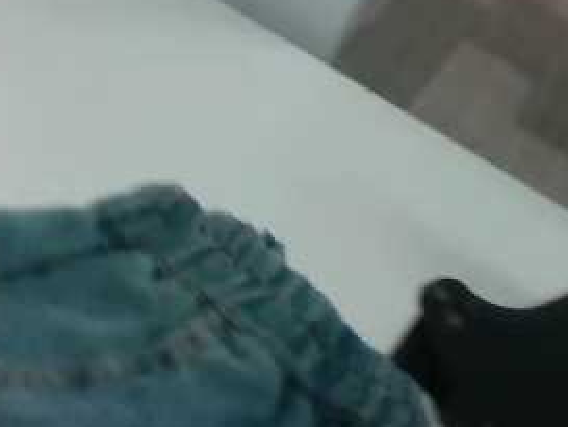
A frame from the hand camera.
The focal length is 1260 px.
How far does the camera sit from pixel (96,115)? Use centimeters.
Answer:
57.5 centimeters
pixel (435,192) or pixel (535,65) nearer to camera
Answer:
pixel (435,192)
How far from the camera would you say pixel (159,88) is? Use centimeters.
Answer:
62.7 centimeters
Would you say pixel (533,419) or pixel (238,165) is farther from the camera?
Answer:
pixel (238,165)
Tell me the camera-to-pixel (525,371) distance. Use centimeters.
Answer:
40.4 centimeters
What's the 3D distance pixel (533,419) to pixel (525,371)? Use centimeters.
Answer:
1.6 centimeters
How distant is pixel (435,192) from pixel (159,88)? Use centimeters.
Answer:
15.7 centimeters
